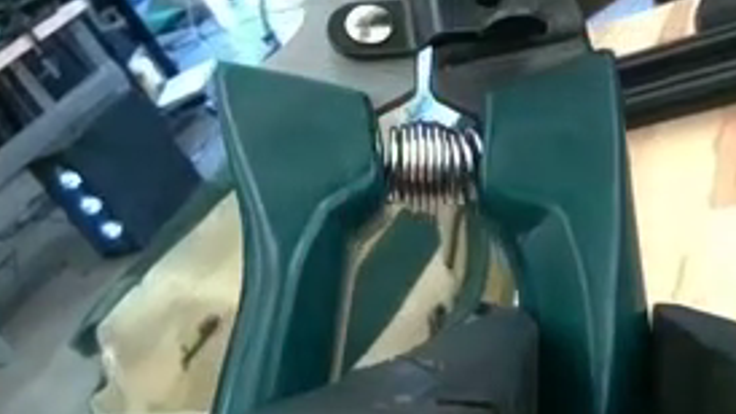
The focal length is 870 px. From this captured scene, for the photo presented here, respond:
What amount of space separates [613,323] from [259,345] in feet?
0.134

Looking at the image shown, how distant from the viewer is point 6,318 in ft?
11.784

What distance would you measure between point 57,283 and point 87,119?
67.5 cm

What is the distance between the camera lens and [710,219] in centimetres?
43.3

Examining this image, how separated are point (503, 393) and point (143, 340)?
0.276 m

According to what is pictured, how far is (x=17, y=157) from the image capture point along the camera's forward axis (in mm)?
3372

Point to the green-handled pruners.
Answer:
(552, 221)

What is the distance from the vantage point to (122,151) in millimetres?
3454

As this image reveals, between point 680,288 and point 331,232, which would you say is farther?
point 680,288

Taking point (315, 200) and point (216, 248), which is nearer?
point (315, 200)

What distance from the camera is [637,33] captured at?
641mm

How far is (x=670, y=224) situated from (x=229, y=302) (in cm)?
23.2

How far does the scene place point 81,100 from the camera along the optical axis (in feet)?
11.643

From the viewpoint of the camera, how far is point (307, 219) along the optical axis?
10.9 cm

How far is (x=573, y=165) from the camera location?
0.344 ft

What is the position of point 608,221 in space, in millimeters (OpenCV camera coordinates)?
(29, 2, 101)

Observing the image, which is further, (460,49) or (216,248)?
(216,248)

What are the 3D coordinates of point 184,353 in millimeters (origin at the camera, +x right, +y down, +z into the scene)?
(-66, 54, 335)
